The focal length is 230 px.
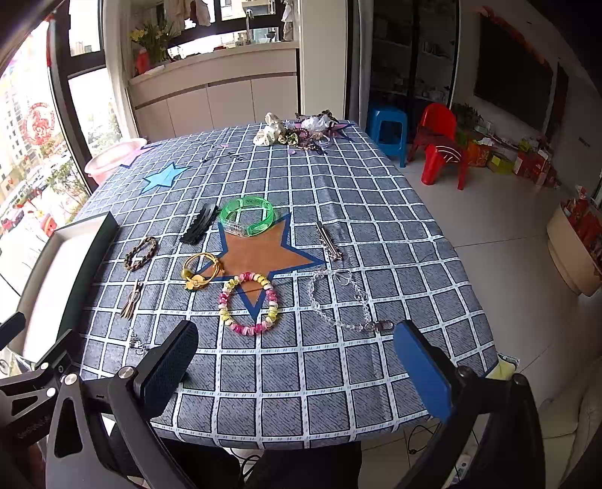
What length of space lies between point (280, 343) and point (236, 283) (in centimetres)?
8.4

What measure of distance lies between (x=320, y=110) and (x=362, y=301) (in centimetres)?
137.5

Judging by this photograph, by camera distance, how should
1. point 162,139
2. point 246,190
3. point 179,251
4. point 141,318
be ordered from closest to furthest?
point 141,318 → point 179,251 → point 246,190 → point 162,139

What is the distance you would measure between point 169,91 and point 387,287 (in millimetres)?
1640

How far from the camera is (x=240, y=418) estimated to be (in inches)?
6.28

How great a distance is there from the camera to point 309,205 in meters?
0.342

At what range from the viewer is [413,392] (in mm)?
165

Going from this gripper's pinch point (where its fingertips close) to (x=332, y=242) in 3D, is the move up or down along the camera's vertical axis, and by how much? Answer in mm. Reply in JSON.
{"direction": "up", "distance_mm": 55}

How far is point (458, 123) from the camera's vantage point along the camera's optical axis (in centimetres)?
160.5

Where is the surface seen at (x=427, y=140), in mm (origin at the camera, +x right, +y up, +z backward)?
(921, 808, -1270)

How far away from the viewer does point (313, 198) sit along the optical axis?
0.356 meters

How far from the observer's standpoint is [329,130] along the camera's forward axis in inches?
20.81

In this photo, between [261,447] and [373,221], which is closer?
[261,447]

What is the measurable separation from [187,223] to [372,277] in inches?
10.76

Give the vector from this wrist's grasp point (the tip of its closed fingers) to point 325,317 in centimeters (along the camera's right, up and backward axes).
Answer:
(2.9, -2.4, -9.4)

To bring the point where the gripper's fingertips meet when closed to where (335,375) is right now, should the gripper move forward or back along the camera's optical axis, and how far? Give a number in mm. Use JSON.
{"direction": "forward", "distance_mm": 58}

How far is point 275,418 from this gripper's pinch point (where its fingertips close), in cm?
10.6

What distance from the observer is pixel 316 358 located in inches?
7.83

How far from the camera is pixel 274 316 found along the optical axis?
22.2 centimetres

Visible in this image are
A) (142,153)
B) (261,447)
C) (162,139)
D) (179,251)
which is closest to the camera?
(261,447)

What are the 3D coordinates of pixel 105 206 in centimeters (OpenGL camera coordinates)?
(-43.0, 11.4, -38.7)

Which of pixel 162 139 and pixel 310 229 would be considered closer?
pixel 310 229

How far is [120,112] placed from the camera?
0.979m

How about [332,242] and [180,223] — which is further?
[180,223]

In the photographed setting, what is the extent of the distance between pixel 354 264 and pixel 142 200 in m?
0.414

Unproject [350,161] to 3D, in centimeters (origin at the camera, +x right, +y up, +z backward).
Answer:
(11.6, 20.1, -44.8)

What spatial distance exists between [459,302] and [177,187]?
1.637ft
